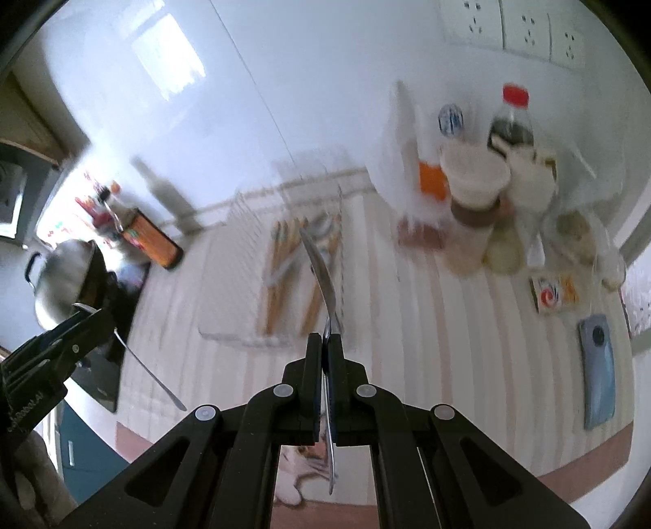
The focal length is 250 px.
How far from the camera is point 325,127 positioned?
32.4 cm

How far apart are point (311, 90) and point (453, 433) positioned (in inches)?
14.55

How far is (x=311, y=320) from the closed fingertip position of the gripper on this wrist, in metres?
0.209

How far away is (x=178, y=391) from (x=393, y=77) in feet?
1.870

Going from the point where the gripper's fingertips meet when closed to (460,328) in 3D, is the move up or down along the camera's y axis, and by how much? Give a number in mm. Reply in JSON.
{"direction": "down", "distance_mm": 26}

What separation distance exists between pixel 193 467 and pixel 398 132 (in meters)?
0.338

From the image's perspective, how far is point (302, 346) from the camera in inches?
12.69

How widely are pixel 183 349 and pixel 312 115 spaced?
0.429m

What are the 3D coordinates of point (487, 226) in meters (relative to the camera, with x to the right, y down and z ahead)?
(0.169, -0.052, 0.216)

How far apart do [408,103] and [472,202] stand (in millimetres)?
172

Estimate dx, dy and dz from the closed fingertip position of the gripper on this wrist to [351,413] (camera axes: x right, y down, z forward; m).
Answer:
(0.008, 0.006, -0.059)

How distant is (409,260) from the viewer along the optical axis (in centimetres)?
33.6

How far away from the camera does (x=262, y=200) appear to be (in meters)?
0.452

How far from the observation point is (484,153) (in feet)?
0.623

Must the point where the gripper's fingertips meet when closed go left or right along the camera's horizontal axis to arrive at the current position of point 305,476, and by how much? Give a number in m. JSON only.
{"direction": "left", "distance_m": 0.023}

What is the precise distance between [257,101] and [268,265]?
259 mm

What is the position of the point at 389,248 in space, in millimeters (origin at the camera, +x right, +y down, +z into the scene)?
(95, -40, 355)

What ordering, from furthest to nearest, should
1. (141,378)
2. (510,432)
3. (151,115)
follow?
1. (141,378)
2. (151,115)
3. (510,432)

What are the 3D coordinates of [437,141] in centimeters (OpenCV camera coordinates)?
(14.0, -16.6, 25.5)

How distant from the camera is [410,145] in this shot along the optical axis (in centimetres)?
27.4

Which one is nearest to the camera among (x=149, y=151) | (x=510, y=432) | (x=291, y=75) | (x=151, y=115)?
(x=510, y=432)

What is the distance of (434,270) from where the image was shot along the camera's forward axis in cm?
31.8

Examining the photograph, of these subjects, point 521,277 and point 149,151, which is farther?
point 149,151

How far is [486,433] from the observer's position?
20.0 cm

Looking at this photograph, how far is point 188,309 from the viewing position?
41.7 centimetres

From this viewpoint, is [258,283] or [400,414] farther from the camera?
[258,283]

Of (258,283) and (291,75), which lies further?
(258,283)
